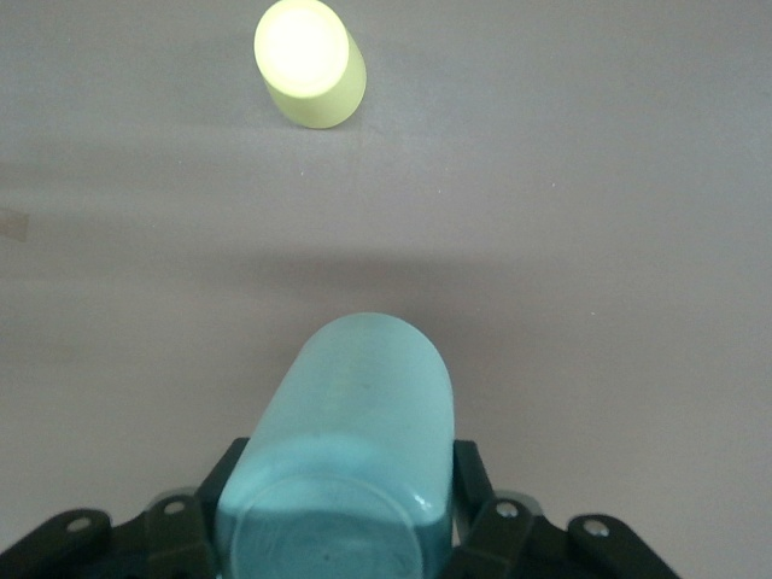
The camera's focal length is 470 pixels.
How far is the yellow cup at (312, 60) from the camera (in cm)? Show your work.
True span ≈ 6.0 cm
Endpoints: (266, 84), (353, 40)
Span in the image = √((353 - 266)² + (84 - 40)²) = 97 px
Distance from the camera = focal length × true span / span in the image = 470 × 6.0 / 97 = 29.1 cm
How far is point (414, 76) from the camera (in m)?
0.36
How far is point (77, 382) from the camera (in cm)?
40.3
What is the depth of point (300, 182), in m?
0.37
